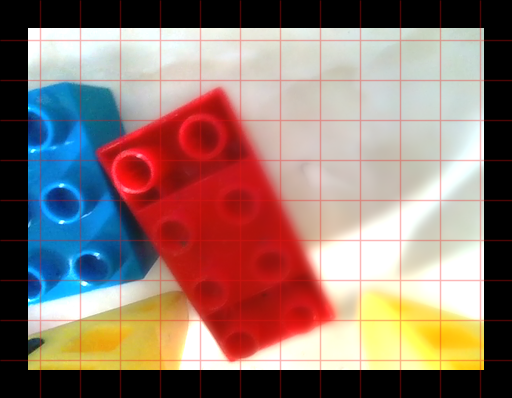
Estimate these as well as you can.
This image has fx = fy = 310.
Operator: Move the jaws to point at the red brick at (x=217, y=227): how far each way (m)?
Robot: 0.013 m to the left / 0.034 m up
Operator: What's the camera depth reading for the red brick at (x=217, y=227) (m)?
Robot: approximately 0.070 m
